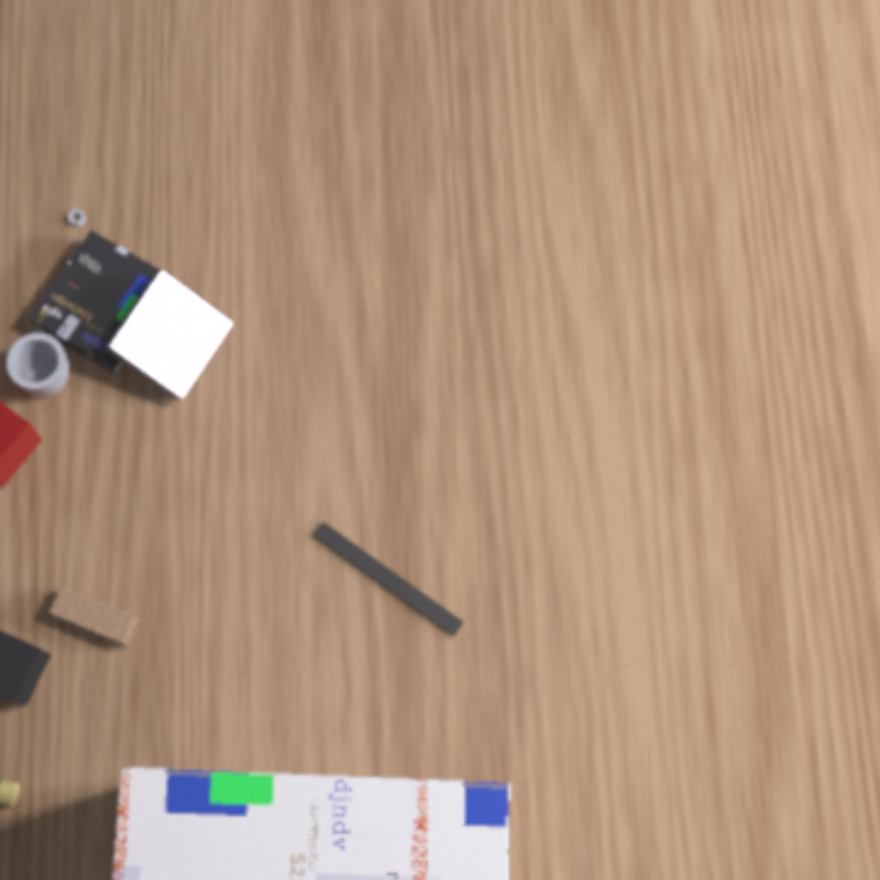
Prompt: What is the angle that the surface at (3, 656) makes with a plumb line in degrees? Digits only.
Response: 90

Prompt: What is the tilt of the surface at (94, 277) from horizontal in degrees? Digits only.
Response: 0

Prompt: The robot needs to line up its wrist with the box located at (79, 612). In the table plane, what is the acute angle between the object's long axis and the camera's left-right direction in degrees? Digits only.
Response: 21

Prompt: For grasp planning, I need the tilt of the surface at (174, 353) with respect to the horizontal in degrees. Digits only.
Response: 26

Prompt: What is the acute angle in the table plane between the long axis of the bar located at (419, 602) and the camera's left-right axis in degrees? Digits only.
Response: 35

